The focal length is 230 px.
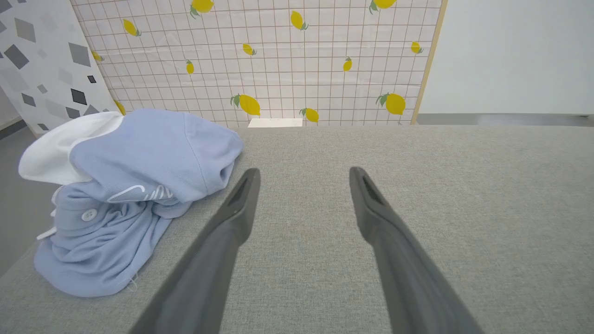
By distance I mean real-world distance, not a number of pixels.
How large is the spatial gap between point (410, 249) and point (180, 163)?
22.0 centimetres

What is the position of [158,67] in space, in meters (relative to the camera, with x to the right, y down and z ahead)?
(-0.524, -0.341, 0.841)

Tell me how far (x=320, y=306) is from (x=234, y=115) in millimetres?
874

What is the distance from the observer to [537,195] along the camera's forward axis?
254 millimetres

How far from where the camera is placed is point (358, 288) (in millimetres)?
184

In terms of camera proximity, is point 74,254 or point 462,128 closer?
point 74,254

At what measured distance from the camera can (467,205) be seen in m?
0.25

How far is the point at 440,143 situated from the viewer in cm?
35.9

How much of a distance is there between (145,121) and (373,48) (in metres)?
0.77

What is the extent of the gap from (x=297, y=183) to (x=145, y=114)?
0.19 meters

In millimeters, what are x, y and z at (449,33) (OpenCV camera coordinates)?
(618, -503, 889)

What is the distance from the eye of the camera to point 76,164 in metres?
0.19

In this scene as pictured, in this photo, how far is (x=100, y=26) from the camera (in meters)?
0.76

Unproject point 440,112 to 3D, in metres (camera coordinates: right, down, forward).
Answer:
(0.701, -0.220, 1.088)

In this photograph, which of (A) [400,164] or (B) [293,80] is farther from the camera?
(B) [293,80]

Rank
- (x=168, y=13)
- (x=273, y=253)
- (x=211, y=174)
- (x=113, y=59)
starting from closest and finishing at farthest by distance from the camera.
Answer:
(x=273, y=253), (x=211, y=174), (x=168, y=13), (x=113, y=59)

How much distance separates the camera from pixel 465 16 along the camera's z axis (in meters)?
0.85

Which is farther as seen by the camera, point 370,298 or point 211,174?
point 211,174

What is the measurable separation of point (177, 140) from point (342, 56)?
0.71m

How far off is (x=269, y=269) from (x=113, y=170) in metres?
0.16

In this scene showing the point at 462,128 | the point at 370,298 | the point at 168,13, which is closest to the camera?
the point at 370,298

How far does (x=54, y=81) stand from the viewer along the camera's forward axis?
2.873 feet

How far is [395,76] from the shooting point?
2.718 ft
